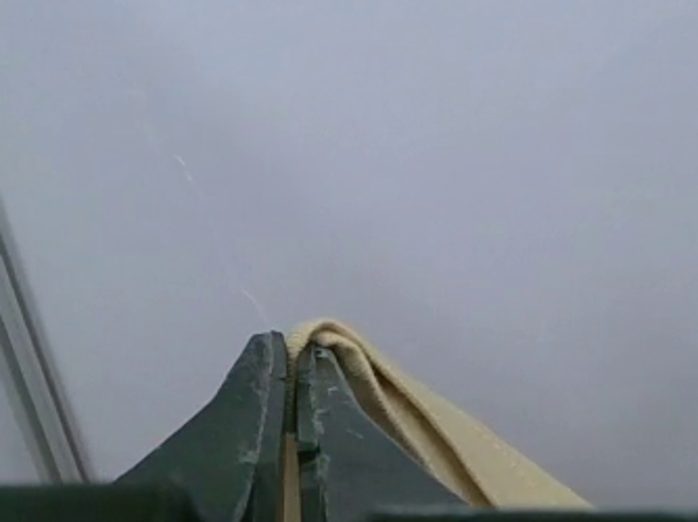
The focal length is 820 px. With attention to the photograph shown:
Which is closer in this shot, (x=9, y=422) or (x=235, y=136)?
(x=235, y=136)

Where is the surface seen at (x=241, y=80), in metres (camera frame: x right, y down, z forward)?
(-0.071, -0.118, 0.531)

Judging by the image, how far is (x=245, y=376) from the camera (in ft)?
0.403

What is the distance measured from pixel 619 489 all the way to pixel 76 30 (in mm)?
511

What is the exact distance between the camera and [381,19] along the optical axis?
0.512 meters

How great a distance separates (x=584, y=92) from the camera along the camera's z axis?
20.48 inches

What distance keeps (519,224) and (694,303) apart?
0.133 metres

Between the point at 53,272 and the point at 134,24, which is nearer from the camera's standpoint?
the point at 134,24

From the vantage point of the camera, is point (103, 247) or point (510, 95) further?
point (103, 247)

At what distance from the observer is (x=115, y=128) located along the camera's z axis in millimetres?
547

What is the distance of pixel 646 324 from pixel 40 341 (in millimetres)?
442

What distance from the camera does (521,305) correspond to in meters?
0.574

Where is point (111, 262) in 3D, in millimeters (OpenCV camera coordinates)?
(-173, 1, 583)

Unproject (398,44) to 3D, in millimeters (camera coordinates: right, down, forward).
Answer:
(30, -137, 517)

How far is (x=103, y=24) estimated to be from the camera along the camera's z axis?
0.523 m

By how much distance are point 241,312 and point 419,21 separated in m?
0.237

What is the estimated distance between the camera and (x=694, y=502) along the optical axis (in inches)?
24.49

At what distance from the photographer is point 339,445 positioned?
0.096 meters

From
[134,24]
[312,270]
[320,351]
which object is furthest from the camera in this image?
[312,270]

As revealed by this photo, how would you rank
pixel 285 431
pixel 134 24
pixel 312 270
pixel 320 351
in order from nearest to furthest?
1. pixel 285 431
2. pixel 320 351
3. pixel 134 24
4. pixel 312 270

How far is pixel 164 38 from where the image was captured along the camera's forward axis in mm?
524

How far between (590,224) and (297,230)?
0.645 feet

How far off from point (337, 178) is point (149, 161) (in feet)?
0.426
